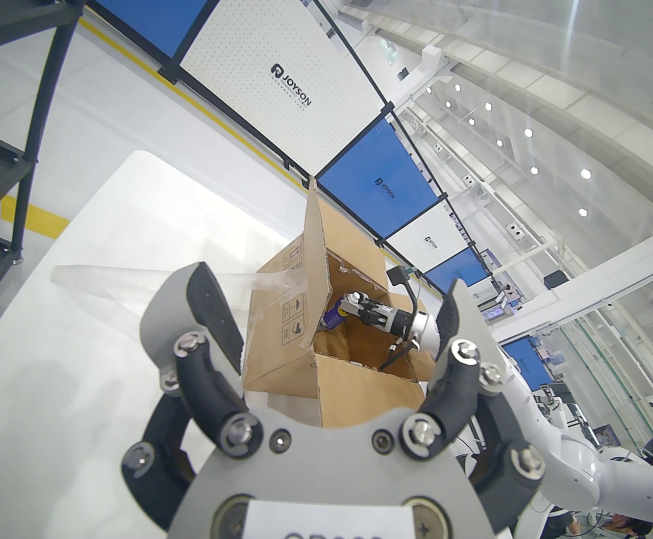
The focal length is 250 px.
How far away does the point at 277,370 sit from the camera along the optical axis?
356 mm

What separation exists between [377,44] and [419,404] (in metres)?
7.553

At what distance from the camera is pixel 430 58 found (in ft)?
16.599

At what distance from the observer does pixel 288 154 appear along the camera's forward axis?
249.3cm

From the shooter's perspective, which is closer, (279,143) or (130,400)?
(130,400)

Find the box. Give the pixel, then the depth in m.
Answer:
(285, 325), 0.375 m

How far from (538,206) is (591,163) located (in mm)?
1486

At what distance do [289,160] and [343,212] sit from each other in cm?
95.4

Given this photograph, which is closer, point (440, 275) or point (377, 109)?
point (377, 109)

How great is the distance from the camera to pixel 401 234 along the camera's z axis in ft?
11.980

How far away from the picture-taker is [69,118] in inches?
42.54

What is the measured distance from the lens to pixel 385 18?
5592mm

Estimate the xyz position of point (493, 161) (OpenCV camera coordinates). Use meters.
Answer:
(4.091, -2.726, 5.939)

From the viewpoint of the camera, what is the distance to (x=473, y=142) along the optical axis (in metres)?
6.036

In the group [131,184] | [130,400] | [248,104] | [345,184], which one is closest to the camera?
[130,400]

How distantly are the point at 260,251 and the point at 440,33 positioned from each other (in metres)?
7.390

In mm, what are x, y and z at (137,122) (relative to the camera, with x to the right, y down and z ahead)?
(-1169, -894, 1399)

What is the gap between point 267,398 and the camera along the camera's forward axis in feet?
1.316
